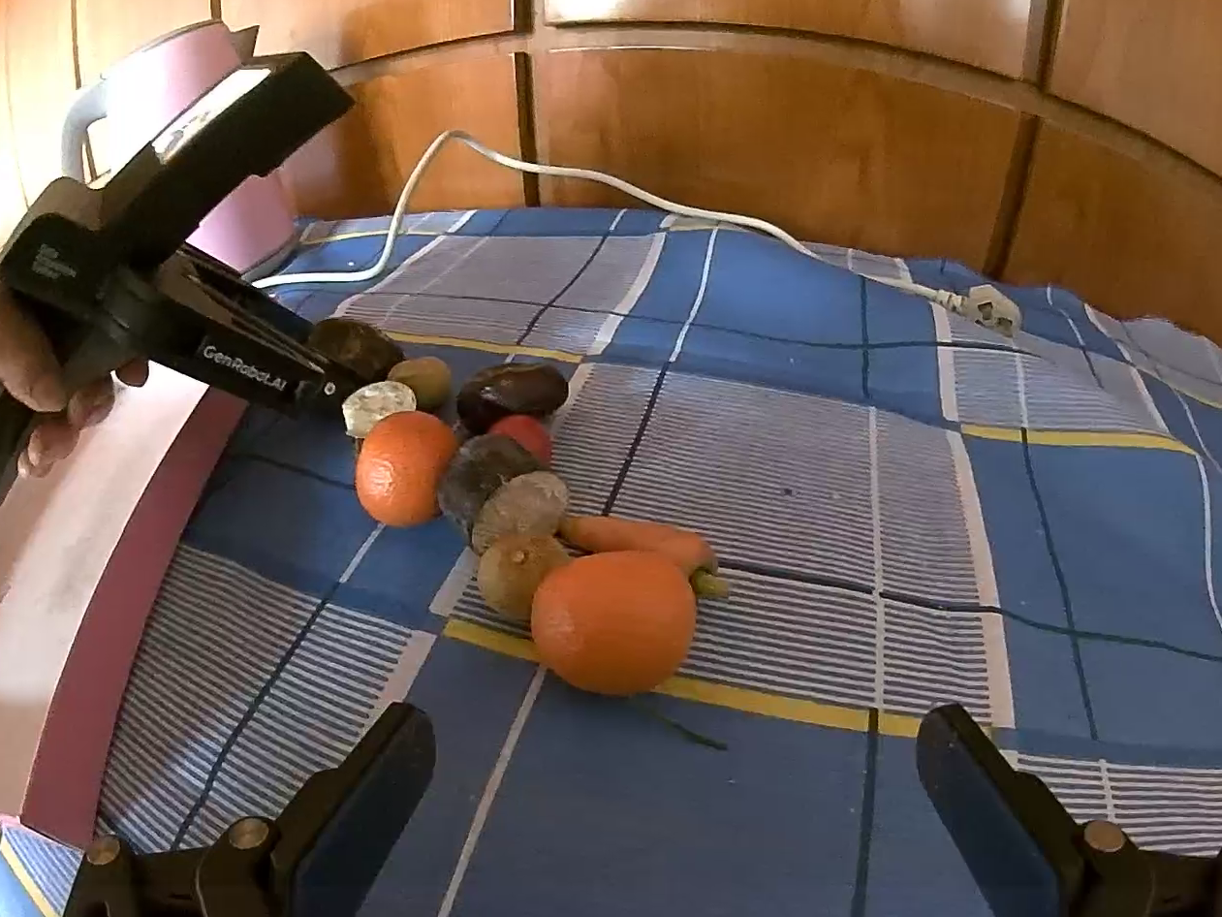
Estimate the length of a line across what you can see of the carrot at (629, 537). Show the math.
Actual size ≈ 4.8 cm
Opposite edges: (571, 514), (715, 571)
Size in the image = √((715 - 571)² + (571 - 514)²) = 155 px
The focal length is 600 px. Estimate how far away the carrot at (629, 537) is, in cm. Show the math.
Depth = focal length · actual size / size in the image = 600 · 4.8 / 155 = 18.6 cm
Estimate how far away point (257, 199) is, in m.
0.325
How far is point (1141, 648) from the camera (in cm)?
16.6
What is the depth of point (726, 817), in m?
0.132
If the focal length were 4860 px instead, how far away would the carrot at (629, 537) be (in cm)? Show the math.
Depth = focal length · actual size / size in the image = 4860 · 4.8 / 155 = 150.5 cm
